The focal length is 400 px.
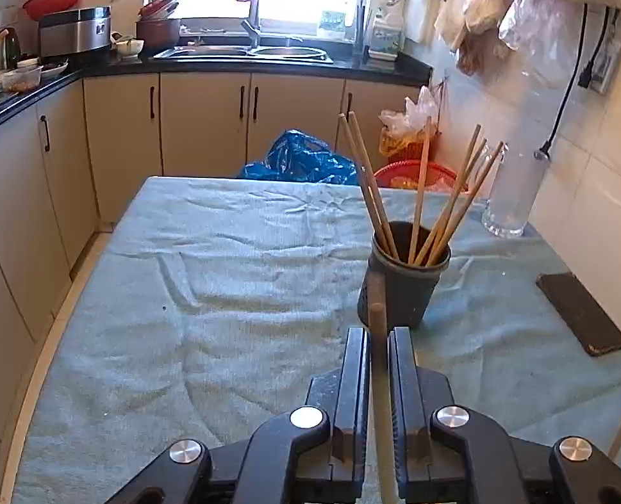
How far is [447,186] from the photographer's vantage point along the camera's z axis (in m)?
1.061

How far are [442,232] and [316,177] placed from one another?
568 mm

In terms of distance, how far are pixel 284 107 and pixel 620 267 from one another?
4.214 ft

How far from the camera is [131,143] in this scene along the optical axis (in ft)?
4.902

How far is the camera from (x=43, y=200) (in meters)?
1.155

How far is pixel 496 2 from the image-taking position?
0.799m

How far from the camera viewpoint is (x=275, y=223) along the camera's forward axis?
57.9cm

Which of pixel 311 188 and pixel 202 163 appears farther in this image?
pixel 202 163

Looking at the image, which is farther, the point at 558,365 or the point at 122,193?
the point at 122,193

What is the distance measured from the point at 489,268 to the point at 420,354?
8.56 inches

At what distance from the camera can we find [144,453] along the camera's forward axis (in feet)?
0.899

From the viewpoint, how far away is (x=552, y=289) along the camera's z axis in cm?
49.0

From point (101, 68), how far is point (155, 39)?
34.2 cm

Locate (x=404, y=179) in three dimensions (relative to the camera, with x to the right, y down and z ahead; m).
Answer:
(0.267, -0.209, 1.099)

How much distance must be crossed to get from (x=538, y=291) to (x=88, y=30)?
1.702m

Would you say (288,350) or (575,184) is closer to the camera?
(288,350)

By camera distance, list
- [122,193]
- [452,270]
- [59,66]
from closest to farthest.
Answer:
[452,270] → [59,66] → [122,193]

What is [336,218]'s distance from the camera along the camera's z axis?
60.8 cm

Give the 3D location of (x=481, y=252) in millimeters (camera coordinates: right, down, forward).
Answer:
(263, 1, 569)

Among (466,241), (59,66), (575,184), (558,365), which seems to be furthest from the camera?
(59,66)

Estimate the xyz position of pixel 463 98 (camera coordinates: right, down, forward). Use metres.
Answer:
(0.491, -0.510, 1.163)

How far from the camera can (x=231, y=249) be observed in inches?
20.35

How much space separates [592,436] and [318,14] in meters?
2.083
